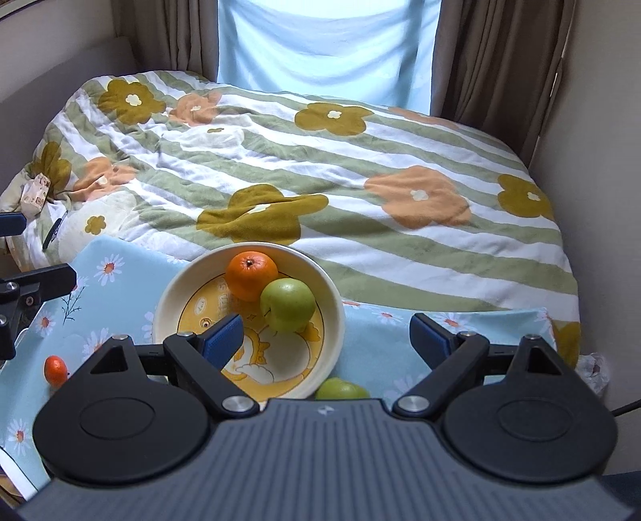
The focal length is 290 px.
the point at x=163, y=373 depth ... 8.0 centimeters.
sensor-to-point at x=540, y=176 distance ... 102.2 centimeters.
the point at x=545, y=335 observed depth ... 29.6 centimeters.
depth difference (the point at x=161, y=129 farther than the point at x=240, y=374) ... 69.1 centimeters.
